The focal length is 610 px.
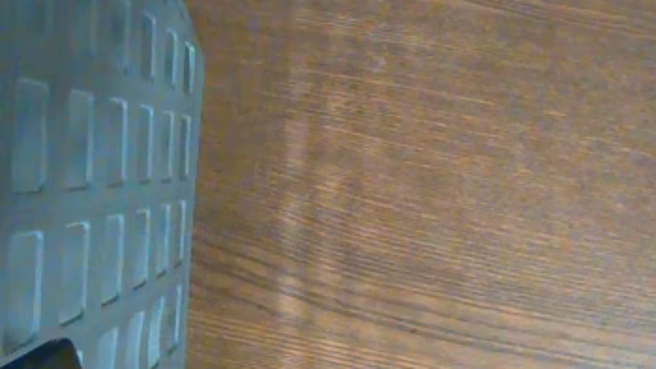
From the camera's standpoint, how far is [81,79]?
0.584ft

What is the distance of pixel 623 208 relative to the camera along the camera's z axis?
11.13 inches

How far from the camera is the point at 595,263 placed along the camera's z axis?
0.938ft

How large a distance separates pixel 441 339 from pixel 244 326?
100 millimetres

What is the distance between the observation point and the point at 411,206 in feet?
0.99

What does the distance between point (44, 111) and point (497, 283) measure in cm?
21.7

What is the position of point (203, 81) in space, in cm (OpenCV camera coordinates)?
(-6.4, -5.4, 32.2)

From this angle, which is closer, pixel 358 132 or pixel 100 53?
pixel 100 53

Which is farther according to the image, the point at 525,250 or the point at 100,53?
the point at 525,250

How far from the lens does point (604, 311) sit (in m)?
0.29

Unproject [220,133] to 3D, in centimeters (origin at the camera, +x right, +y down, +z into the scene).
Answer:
(-5.5, -2.6, 32.1)

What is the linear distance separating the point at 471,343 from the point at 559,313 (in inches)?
1.79

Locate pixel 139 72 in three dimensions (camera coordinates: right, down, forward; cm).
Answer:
(-6.7, -4.1, 22.4)

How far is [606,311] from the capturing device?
0.936ft

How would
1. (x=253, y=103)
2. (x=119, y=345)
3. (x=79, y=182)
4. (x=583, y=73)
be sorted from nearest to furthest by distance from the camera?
(x=79, y=182) < (x=119, y=345) < (x=583, y=73) < (x=253, y=103)

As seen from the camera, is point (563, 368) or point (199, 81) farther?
point (199, 81)

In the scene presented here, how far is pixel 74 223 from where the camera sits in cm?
17.8

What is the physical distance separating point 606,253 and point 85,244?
228 millimetres

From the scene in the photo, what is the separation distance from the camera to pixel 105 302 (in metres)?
0.20

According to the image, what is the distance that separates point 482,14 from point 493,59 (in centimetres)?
2.3

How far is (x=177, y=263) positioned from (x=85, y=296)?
98 mm

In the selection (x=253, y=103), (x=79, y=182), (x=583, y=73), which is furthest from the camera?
(x=253, y=103)

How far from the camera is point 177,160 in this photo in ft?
0.91
